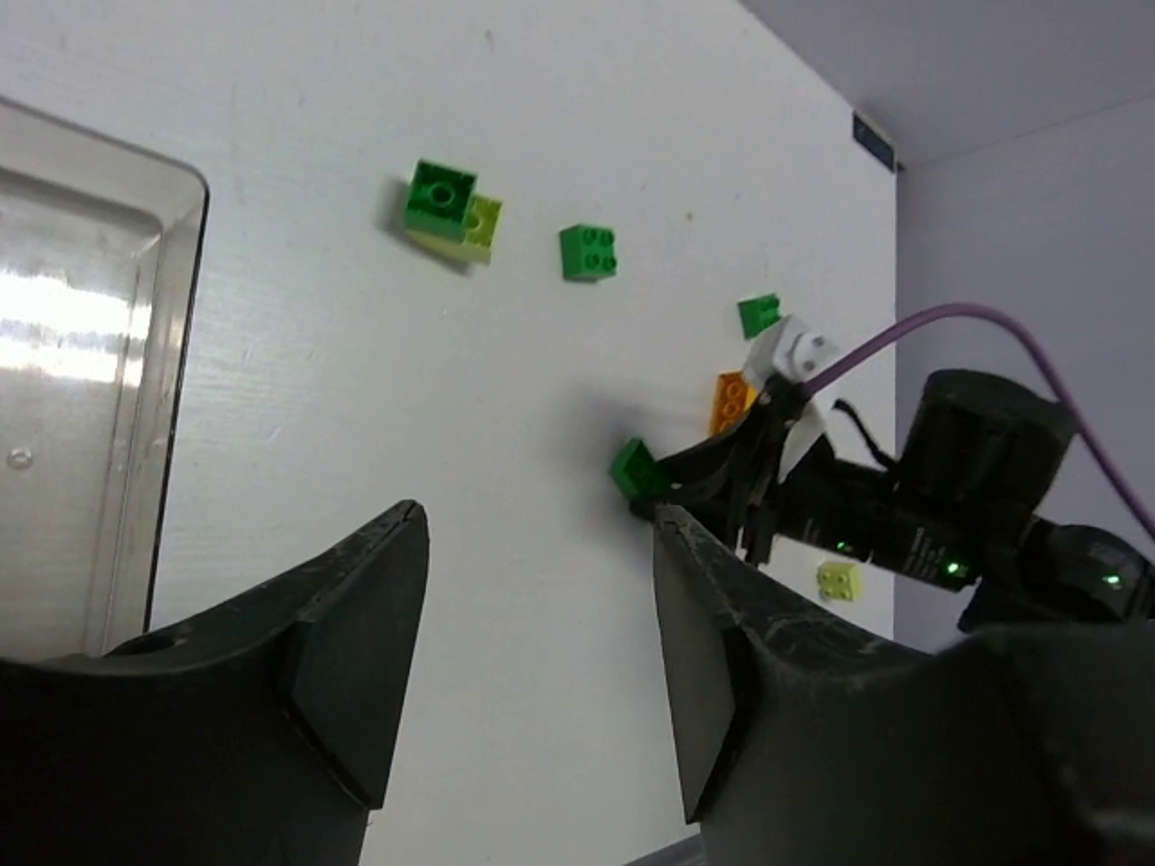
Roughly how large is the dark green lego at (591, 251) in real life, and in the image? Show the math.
Real size: about 3.7 cm
Edges: (561, 254), (615, 250)
Apparent size = sqrt((615 - 561)^2 + (254 - 250)^2) = 54 px
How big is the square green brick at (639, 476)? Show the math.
Real size: about 4.0 cm
Edges: (619, 451), (653, 495)
Apparent size = sqrt((653 - 619)^2 + (495 - 451)^2) = 56 px
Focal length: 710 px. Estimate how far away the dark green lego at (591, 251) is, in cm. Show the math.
Distance from the camera = focal length * real size / apparent size = 710 * 3.7 / 54 = 48.6 cm
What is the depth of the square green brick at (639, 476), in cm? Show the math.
Distance from the camera = focal length * real size / apparent size = 710 * 4.0 / 56 = 50.7 cm
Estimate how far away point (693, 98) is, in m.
0.57
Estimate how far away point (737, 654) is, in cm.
7.5
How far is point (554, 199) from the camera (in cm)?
46.4
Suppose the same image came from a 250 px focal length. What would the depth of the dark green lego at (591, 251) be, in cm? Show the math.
Distance from the camera = focal length * real size / apparent size = 250 * 3.7 / 54 = 17.1 cm
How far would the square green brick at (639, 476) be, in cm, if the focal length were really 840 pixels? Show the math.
Distance from the camera = focal length * real size / apparent size = 840 * 4.0 / 56 = 60.0 cm
